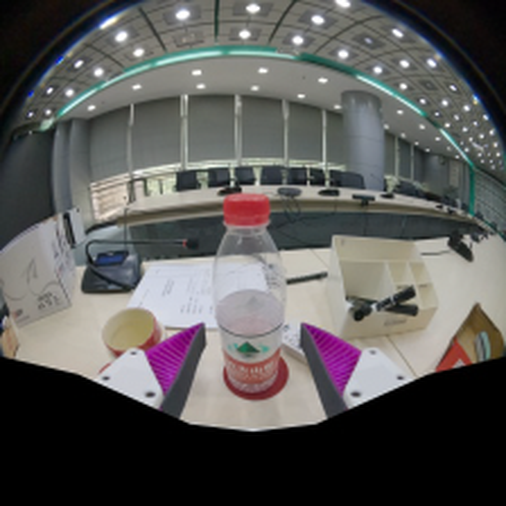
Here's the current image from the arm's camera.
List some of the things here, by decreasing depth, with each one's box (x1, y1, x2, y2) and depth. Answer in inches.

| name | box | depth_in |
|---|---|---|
| black office chair | [309, 169, 325, 185] | 202.7 |
| black office chair | [287, 167, 307, 185] | 192.4 |
| black office chair | [260, 165, 282, 185] | 179.3 |
| black office chair | [235, 167, 255, 185] | 177.0 |
| black office chair | [208, 167, 230, 187] | 166.3 |
| black office chair | [174, 169, 201, 192] | 157.4 |
| black office chair | [330, 169, 366, 190] | 114.0 |
| black office chair | [393, 181, 418, 197] | 108.1 |
| white paper sheet | [129, 264, 267, 328] | 15.0 |
| beige storage box | [328, 235, 438, 339] | 12.8 |
| red round coaster | [224, 357, 289, 400] | 9.0 |
| red paper cup | [102, 307, 163, 357] | 7.3 |
| clear plastic water bottle | [212, 194, 287, 393] | 5.4 |

